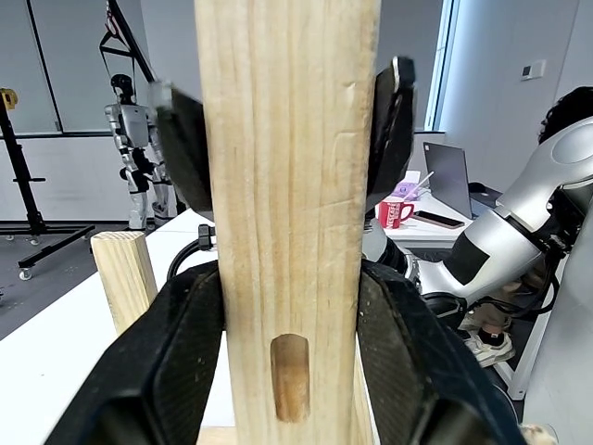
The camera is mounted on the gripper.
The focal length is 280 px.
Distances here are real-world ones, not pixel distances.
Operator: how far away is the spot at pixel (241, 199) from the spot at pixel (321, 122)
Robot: 1.1 in.
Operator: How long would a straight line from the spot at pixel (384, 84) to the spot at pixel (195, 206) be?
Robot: 2.4 in.
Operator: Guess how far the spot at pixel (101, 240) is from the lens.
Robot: 8.7 in.
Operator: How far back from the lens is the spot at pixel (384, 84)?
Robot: 2.7 in.
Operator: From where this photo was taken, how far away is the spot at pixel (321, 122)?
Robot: 2.8 in.
